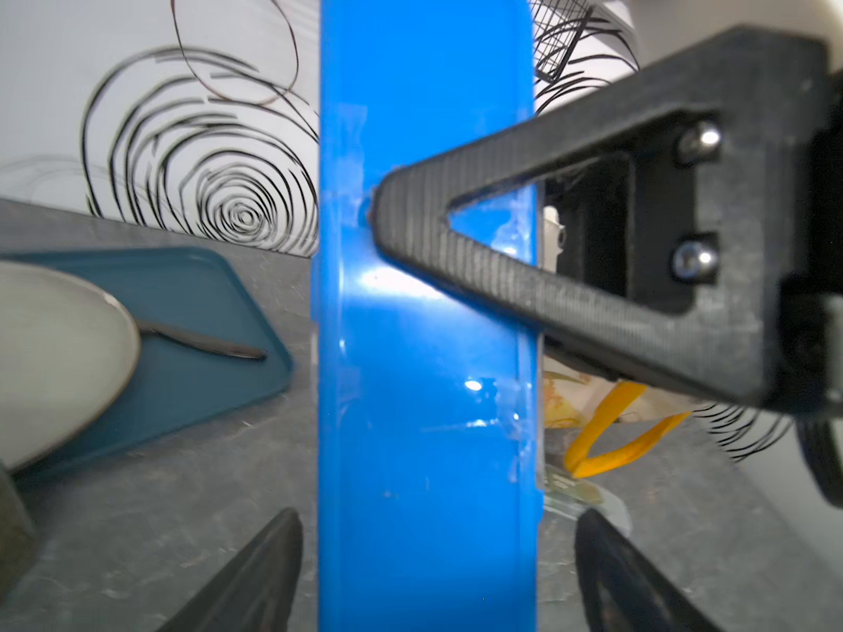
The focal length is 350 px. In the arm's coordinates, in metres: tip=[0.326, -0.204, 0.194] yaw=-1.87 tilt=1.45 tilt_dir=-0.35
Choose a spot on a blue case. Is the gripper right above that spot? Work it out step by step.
Blue case: at (424, 382)
Spot straight below the gripper: (441, 519)
Gap right in the picture ≈ -0.020 m
Gap up in the picture ≈ 0.004 m
Picture right, in the arm's axes = (cos(yaw), sin(yaw)) = (cos(-1.87), sin(-1.87)) = (-0.295, -0.956)
Picture up, in the arm's axes = (-sin(yaw), cos(yaw)) = (0.956, -0.295)
Move = gap right × picture right + gap up × picture up = -0.020 × (-0.295, -0.956) + 0.004 × (0.956, -0.295) = (0.010, 0.018) m
New position = tip + move = (0.326, -0.204) + (0.010, 0.018) = (0.336, -0.186) m
Length of the move = √(0.010² + 0.018²) = 0.021 m
Lined up (within 0.02 m)? 0.021 ≥ 0.02, so no
